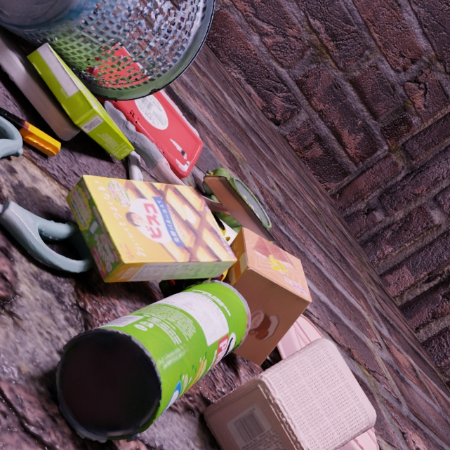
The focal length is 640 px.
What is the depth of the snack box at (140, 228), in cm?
55.4
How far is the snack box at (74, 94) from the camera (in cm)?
67.5
